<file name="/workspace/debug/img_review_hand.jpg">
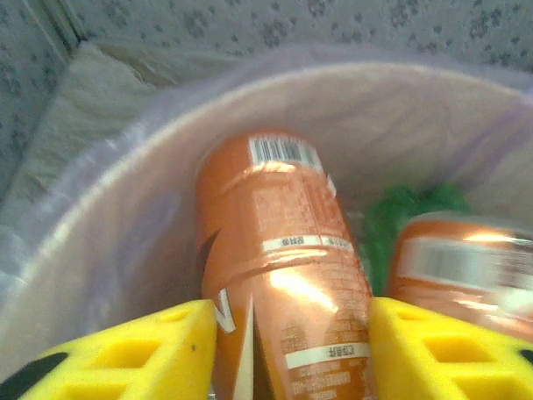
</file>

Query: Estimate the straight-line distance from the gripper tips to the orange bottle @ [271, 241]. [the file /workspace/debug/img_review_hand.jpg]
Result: about 0.9 inches
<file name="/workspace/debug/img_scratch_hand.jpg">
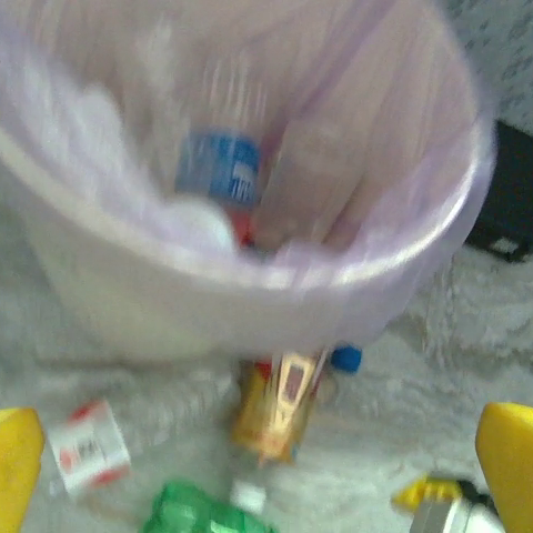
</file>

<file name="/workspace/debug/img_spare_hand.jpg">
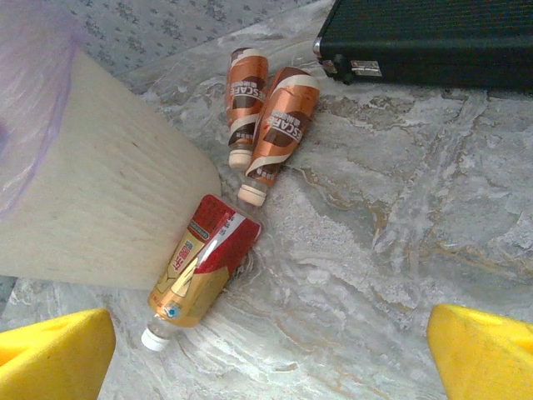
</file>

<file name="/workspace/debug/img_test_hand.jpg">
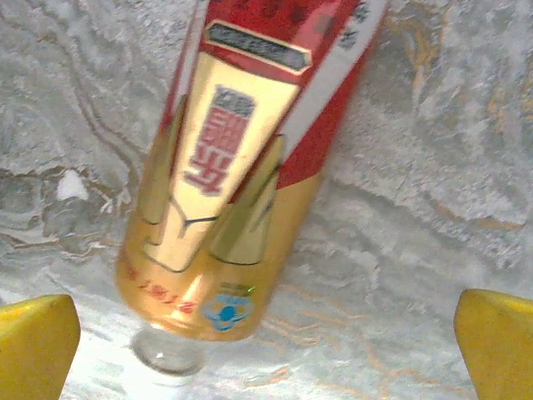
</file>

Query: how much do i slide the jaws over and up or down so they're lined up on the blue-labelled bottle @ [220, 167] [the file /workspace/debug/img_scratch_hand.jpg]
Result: left 1.0 inches and up 0.1 inches
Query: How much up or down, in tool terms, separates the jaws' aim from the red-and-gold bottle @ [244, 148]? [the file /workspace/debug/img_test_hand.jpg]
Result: up 1.0 inches
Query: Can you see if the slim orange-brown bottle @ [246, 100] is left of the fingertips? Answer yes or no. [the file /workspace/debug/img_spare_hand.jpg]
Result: yes
